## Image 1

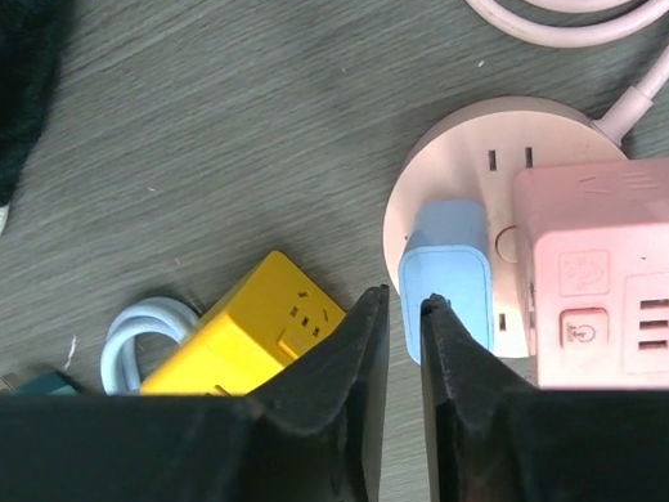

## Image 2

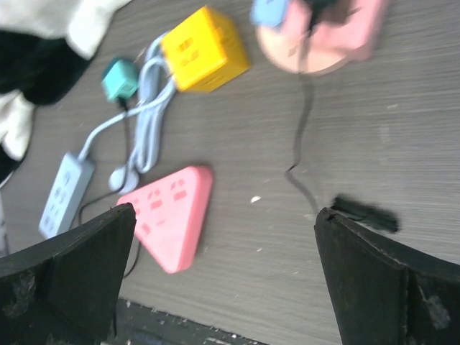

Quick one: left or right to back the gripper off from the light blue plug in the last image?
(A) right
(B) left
A
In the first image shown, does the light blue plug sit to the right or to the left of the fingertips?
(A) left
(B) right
B
